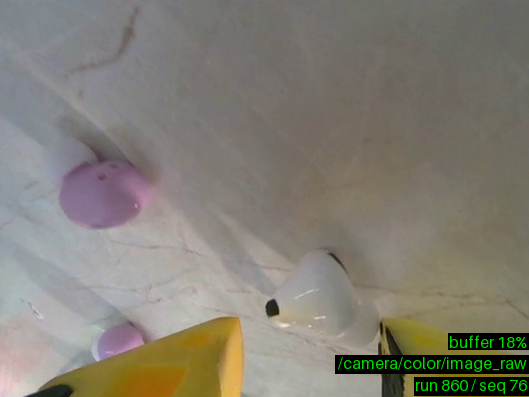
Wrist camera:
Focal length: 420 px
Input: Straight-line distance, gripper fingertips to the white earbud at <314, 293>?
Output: 0.5 inches
